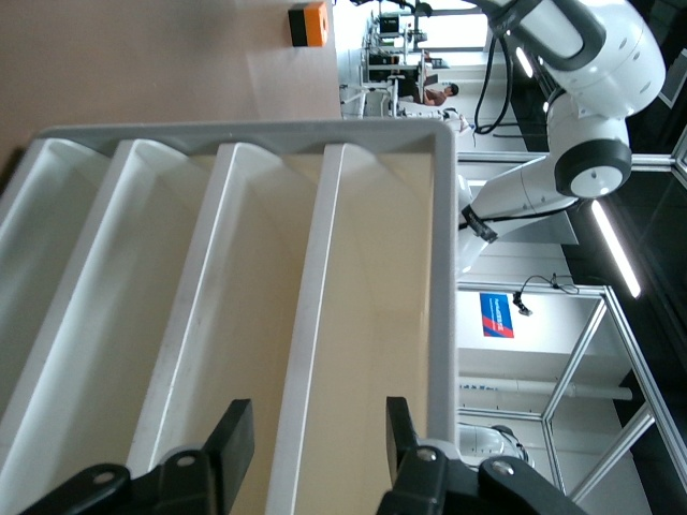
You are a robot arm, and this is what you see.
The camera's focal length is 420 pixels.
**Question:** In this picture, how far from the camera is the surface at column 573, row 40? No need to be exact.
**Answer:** 18 inches.

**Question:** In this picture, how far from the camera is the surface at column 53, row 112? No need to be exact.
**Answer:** 12 inches.

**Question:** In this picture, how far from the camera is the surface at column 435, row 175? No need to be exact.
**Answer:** 9 inches.

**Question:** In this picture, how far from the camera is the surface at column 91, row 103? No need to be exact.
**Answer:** 13 inches.

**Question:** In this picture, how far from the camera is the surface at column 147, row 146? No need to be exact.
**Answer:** 10 inches.

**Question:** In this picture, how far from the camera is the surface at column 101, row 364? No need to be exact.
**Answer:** 10 inches.

